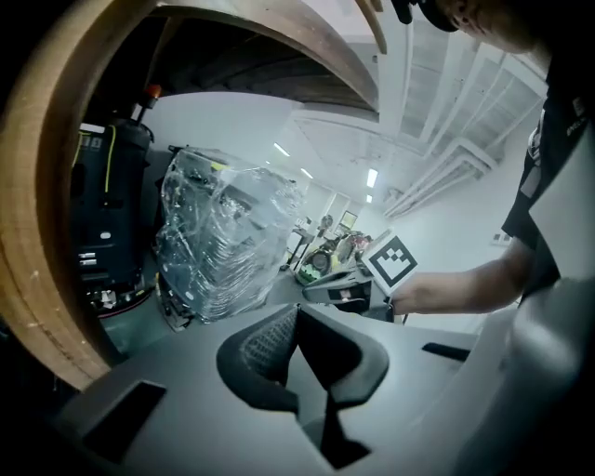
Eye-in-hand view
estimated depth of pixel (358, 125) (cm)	158
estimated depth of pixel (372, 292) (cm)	17
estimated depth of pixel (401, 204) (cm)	316
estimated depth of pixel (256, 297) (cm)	88
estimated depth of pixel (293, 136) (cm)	323
